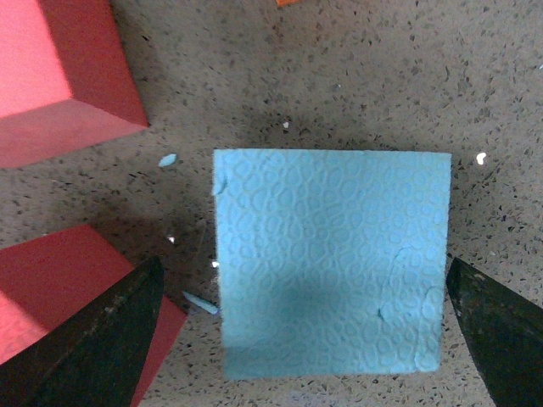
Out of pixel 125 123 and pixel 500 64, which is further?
pixel 500 64

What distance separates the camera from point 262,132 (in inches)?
5.60

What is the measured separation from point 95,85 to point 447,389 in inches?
7.43

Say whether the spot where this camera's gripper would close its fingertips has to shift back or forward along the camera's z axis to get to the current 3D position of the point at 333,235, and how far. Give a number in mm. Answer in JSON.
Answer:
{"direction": "back", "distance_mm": 17}

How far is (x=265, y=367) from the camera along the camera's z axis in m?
0.087

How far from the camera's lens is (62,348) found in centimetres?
6.4

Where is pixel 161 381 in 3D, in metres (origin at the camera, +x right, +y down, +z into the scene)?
(-0.049, 0.077, 0.150)

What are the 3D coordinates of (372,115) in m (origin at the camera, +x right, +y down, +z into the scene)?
(0.043, -0.040, 0.144)

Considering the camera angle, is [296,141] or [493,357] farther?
[296,141]

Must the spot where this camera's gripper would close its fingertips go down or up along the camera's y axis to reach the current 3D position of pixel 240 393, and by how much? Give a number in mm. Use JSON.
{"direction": "down", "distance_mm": 63}

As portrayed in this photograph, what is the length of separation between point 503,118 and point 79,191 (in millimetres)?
184

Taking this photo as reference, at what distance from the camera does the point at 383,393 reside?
0.156m

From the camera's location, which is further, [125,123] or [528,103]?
[528,103]

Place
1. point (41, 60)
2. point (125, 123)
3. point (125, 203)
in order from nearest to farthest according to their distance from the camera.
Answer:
1. point (41, 60)
2. point (125, 123)
3. point (125, 203)

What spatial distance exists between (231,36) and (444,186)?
0.104m

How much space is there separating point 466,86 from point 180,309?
156mm

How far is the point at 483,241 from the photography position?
150 mm

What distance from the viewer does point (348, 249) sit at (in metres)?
0.085

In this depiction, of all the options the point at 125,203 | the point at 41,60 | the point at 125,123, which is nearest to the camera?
the point at 41,60

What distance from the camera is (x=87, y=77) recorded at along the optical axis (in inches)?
3.67

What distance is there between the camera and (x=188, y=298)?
0.476ft

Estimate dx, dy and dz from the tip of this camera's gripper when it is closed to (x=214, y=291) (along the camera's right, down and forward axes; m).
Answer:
(-0.033, 0.014, 0.045)

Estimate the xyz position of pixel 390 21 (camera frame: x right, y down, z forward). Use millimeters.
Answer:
(50, -79, 141)

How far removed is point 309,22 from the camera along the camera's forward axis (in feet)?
0.459

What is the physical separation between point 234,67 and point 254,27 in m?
0.018

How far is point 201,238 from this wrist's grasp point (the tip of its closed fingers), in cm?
5.8

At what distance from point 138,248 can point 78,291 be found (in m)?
0.040
